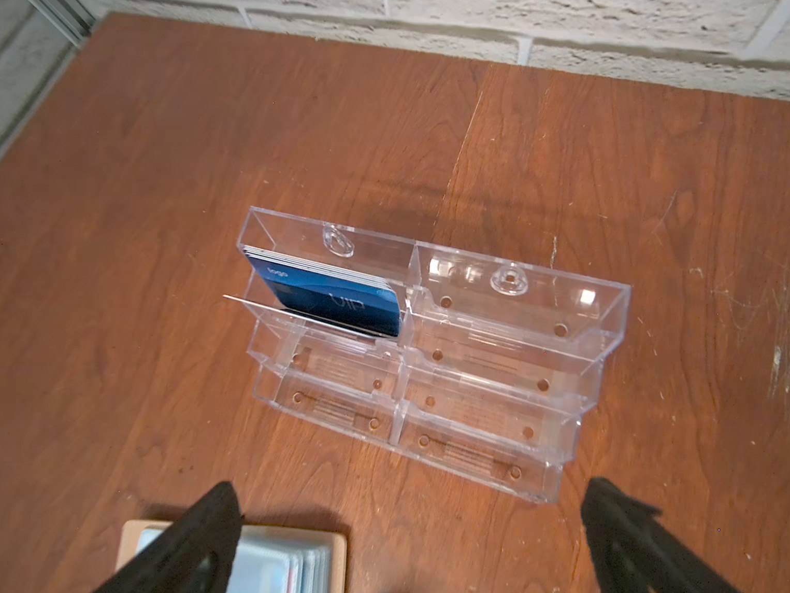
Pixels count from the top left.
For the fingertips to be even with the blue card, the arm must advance 0.120 m.
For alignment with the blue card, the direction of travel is left.
